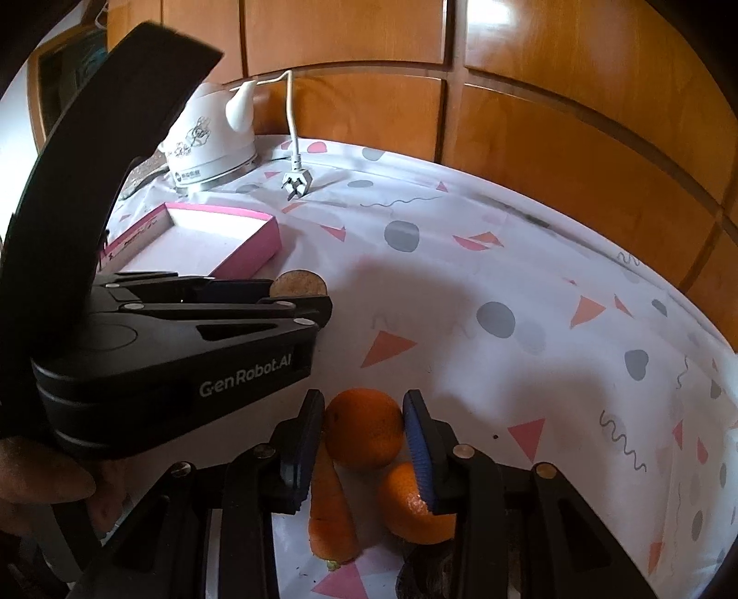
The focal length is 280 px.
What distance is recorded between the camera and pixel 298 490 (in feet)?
0.218

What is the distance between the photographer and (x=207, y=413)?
0.058m

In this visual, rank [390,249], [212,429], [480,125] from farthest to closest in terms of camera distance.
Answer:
1. [480,125]
2. [390,249]
3. [212,429]

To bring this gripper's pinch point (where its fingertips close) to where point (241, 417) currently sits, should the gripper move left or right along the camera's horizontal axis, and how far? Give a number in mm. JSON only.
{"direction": "left", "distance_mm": 67}

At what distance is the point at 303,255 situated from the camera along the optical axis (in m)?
0.218

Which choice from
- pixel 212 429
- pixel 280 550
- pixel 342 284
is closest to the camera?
pixel 280 550

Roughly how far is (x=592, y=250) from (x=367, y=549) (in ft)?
1.156

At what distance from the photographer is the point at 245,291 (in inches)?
6.07

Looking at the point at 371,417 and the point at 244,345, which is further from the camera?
the point at 371,417

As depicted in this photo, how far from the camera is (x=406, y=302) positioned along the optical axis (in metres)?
0.196

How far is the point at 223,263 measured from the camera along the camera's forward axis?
16.9 centimetres

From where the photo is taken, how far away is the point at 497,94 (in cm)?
21.5

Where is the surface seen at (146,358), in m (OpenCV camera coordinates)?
(-0.043, 0.008, 0.045)

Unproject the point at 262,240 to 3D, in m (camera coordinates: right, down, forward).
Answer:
(-0.075, -0.061, 0.198)

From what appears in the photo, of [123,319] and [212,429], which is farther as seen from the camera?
[212,429]

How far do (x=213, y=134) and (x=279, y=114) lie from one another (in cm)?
14.4

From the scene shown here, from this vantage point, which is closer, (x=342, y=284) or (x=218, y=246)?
(x=342, y=284)

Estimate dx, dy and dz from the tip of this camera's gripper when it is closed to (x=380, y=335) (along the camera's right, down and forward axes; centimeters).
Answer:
(1.0, -2.7, 4.9)

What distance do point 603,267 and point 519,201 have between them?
125 mm

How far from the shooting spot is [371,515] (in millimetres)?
110

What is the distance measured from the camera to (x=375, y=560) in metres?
0.095

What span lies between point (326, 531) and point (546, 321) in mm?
198

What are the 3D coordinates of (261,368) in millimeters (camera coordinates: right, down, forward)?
(-27, 13, 72)

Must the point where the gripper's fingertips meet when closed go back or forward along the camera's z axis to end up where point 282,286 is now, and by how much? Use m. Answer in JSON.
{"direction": "forward", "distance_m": 0.039}

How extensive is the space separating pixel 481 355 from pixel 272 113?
0.500 m

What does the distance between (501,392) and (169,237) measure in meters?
0.341

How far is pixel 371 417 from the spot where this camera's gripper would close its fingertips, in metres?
0.023
